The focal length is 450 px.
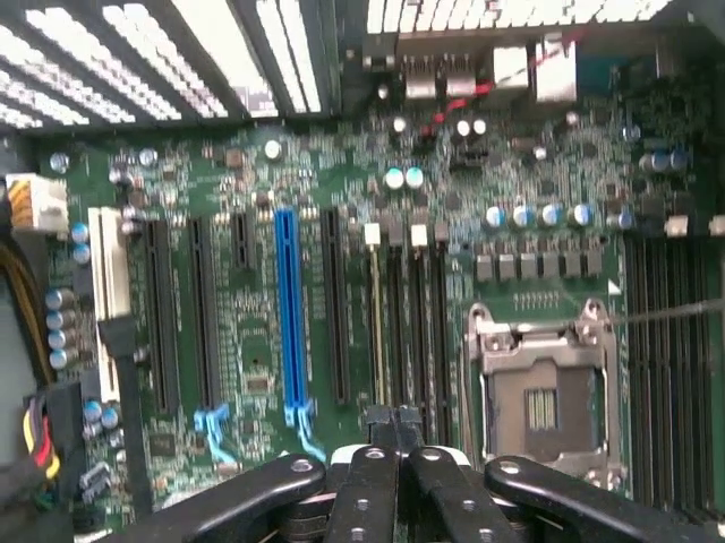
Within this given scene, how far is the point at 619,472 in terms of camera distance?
0.213 meters

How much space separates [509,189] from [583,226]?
0.040 m

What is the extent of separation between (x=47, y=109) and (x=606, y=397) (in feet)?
0.910

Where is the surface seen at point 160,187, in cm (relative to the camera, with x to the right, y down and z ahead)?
(-9.5, -4.3, 21.1)

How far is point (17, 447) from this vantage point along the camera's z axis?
0.195 m

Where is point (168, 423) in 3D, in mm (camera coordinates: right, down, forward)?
(-93, 71, 214)

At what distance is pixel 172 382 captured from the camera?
20.8 centimetres

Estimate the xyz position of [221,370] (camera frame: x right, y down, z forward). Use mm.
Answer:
(-67, 45, 213)

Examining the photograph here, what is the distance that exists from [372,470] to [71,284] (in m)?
0.183

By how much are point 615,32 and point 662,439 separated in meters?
0.187

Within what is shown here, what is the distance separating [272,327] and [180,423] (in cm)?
6.5

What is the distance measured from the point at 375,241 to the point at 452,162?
5.4cm

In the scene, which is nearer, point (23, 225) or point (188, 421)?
point (23, 225)

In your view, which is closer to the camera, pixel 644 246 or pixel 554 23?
pixel 554 23

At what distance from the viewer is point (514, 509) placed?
3.73 inches

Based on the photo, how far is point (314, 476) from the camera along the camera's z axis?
0.315 ft

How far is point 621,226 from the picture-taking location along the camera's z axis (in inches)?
8.17

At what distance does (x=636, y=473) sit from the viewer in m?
0.215

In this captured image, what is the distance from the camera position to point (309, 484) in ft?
0.309

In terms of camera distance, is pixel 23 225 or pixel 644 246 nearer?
pixel 23 225

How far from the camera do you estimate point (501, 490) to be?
0.311 feet
